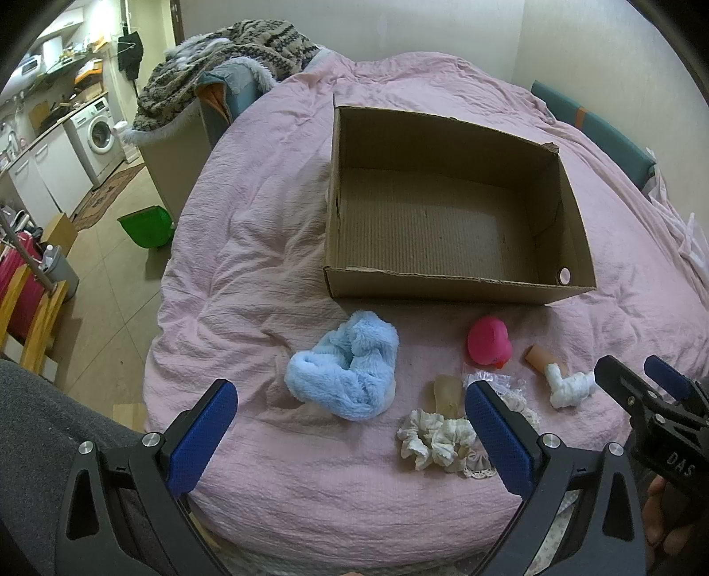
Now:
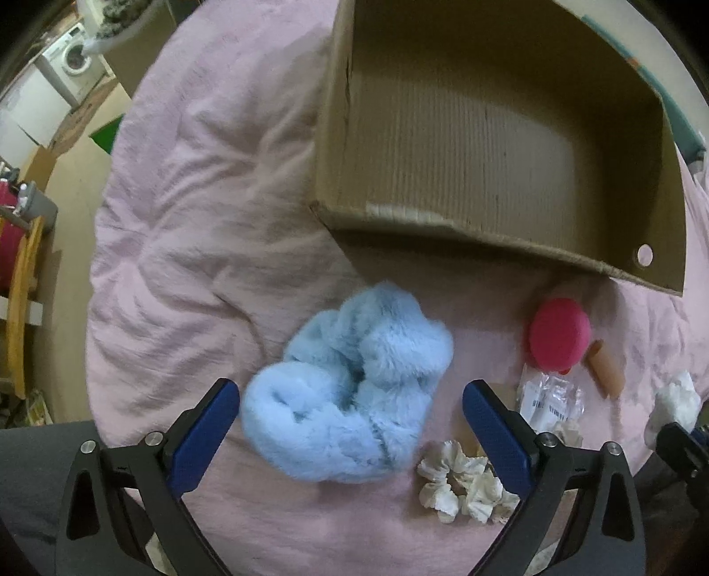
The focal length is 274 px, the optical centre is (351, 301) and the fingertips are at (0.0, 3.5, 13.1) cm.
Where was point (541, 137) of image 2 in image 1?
[468, 218]
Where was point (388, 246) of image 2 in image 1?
[366, 301]
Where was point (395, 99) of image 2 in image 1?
[367, 213]
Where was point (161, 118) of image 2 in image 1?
[215, 219]
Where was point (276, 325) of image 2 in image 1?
[303, 345]
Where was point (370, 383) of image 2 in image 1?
[355, 357]
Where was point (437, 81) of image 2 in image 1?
[393, 198]
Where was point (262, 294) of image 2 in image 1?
[295, 329]
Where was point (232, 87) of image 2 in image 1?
[264, 205]
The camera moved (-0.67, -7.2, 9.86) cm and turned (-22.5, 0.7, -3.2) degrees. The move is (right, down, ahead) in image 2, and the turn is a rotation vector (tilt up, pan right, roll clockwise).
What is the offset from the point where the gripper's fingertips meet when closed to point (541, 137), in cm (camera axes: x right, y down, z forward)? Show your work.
Same point in image 1: (468, 218)
Lens distortion: too large to triangulate
Estimated depth ≈ 16.0 cm
Right of the camera ≈ 16.4 cm
Down from the camera ≈ -14.1 cm
From the fingertips = (right, down, depth) − fingertips = (16.4, -14.1, 16.0) − (0.0, 3.5, 13.1) = (16.4, -17.6, 2.9) cm
Would the fingertips close on that exact spot? no
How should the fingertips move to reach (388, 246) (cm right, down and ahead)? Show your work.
Same point in image 1: (366, 301)
Lens distortion: small
With the camera's turn undone = (366, 301) rotated by (22.5, -0.7, 3.2) degrees = (367, 188)
Disparity in y = 188 − 246 = -58 px
Pixels from centre = 188 − 301 = -113 px
Depth = (focal length × move down − pixels from centre × move ahead) ÷ disparity = (274 × (-7.2) − (-113) × 9.86) ÷ (-58) = (-1972.8 − (-1114.18)) ÷ (-58) = -858.62 ÷ (-58) = 14.8 cm
Right of the camera = (x − centre x) × depth ÷ focal length = (388 − 351) × 14.8 ÷ 274 = 2.0 cm
Down from the camera = (y − centre y) × depth ÷ focal length = (246 − 301) × 14.8 ÷ 274 = -3.0 cm
From the fingertips = (right, down, depth) − fingertips = (2.0, -3.0, 14.8) − (0.0, 3.5, 13.1) = (2.0, -6.5, 1.7) cm
Would the fingertips close on that exact spot? no
